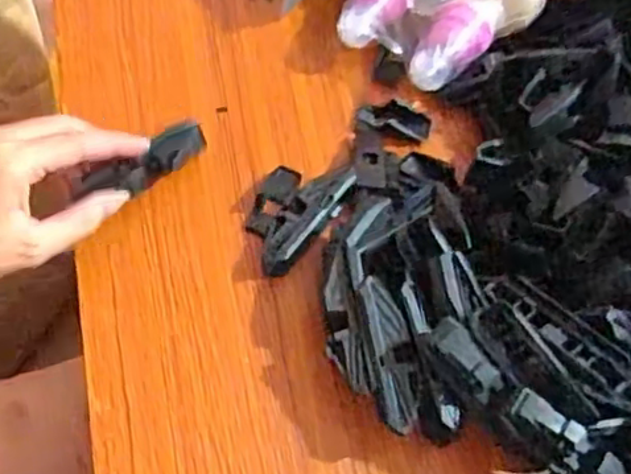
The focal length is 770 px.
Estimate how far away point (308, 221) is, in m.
0.39
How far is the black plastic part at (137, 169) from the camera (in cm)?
40.7
